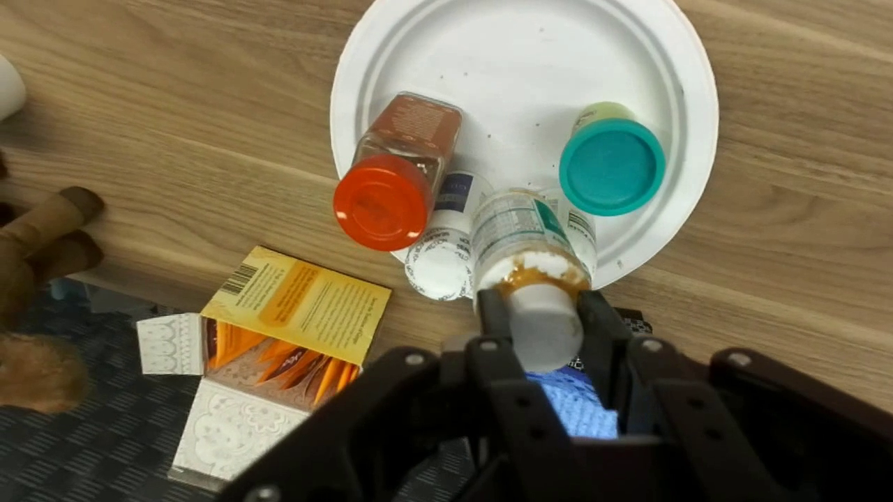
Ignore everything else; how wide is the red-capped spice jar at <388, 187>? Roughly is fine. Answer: 0.04 meters
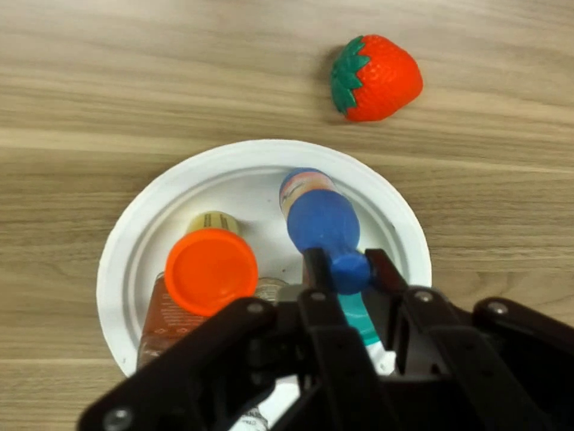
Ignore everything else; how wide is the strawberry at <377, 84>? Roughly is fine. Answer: 0.04 meters
